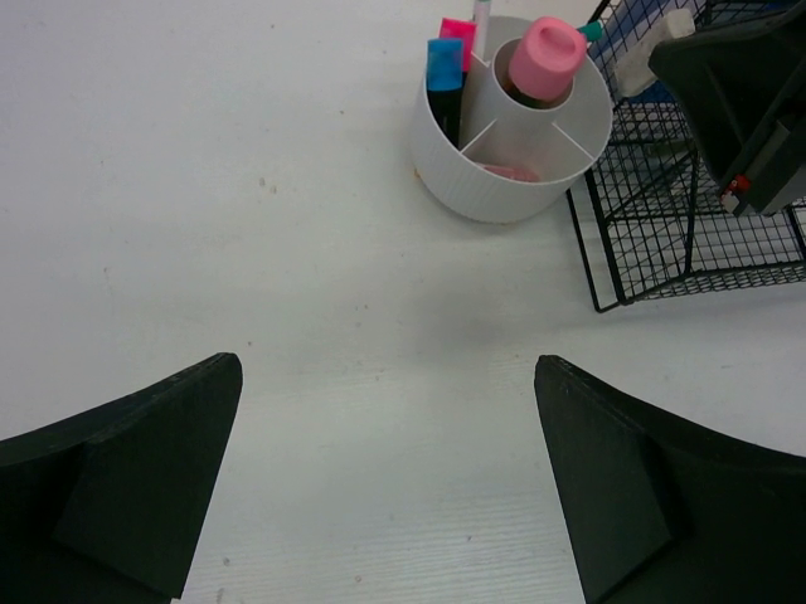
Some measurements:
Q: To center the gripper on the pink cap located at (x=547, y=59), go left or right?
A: Pretty sure it's right.
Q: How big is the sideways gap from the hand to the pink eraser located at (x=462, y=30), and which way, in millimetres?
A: Estimate: 46 mm right.
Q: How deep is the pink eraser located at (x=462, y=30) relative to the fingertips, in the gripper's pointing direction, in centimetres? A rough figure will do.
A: I'd say 29 cm.
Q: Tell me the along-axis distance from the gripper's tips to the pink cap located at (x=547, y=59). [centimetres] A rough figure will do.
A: The pink cap located at (x=547, y=59): 23 cm.
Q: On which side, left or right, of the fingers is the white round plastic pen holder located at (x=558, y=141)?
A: Right, no doubt.
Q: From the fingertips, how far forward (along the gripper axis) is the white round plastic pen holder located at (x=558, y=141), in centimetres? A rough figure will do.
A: Approx. 25 cm.
